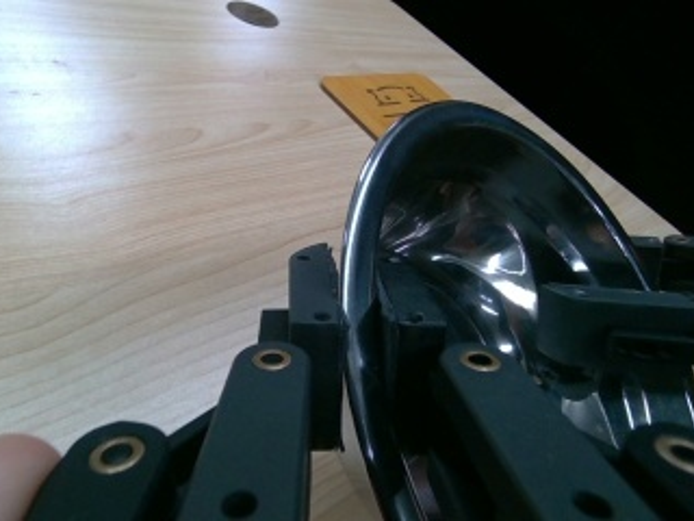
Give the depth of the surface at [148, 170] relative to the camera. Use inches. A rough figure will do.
9 in
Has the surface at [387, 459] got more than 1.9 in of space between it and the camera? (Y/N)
Y
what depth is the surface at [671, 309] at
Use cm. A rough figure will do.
11 cm
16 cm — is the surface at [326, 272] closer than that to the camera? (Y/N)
Y
